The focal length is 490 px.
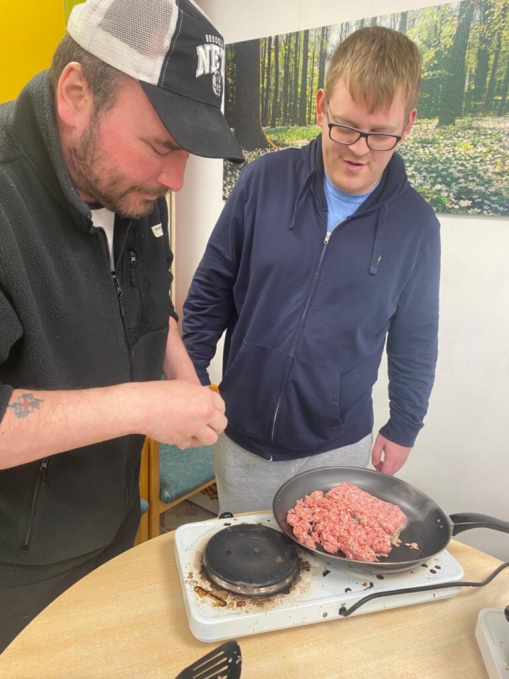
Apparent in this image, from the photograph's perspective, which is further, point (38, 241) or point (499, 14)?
point (499, 14)

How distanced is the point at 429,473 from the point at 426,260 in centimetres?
109

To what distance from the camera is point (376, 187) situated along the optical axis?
4.40 feet

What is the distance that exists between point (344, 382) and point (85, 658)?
87cm

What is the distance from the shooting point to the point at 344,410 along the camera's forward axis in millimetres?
1379

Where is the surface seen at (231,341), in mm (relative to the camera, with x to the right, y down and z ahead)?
(-70, 5, 1487)

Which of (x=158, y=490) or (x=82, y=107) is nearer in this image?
(x=82, y=107)

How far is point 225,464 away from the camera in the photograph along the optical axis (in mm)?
1494

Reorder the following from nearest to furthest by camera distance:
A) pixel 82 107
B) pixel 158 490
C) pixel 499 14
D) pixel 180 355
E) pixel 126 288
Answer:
pixel 82 107 → pixel 126 288 → pixel 180 355 → pixel 499 14 → pixel 158 490

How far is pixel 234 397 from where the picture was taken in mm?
1423

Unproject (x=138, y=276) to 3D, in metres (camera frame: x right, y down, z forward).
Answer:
(-0.26, -0.14, 1.08)

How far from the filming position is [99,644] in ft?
2.60

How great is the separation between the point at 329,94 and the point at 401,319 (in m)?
0.64

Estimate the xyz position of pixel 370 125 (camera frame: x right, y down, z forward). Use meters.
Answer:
(0.28, -0.51, 1.16)

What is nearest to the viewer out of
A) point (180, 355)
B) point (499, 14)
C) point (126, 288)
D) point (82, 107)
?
point (82, 107)

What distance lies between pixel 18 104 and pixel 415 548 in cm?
111

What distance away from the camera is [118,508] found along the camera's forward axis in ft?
3.60

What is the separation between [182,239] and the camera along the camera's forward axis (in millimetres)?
2832

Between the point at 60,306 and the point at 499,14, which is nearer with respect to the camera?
the point at 60,306

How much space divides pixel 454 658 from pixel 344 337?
74cm

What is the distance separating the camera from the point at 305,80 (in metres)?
2.13

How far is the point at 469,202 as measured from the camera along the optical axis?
1.80m

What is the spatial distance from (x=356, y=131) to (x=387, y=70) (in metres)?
0.14
